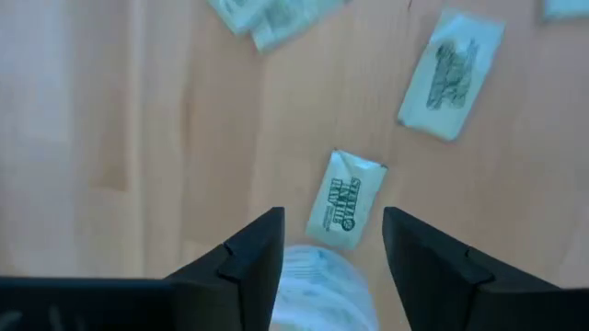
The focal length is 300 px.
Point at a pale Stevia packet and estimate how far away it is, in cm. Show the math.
Position in the image: (453, 68)
Endpoints: (421, 58), (481, 87)
Size in the image = √((481 - 421)² + (87 - 58)²) = 67 px
Actual size ≈ 3.5 cm
Depth = focal length × actual size / size in the image = 300 × 3.5 / 67 = 15.7 cm
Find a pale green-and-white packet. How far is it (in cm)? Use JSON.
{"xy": [291, 15], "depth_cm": 16.7}
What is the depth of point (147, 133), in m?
0.202
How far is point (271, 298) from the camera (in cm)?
8.6
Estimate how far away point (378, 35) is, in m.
0.161
